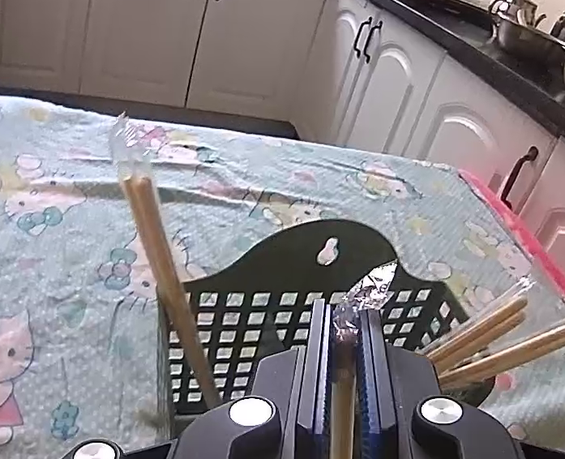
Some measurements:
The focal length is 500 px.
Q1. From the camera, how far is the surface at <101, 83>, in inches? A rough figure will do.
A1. The camera is 67in from the surface at <101, 83>.

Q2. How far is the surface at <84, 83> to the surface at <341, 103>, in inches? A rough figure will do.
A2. Just about 37in.

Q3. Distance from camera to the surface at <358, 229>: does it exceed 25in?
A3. No

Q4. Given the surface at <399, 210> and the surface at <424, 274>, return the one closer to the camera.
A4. The surface at <424, 274>.

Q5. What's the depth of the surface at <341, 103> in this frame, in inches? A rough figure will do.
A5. Estimated at 60in.

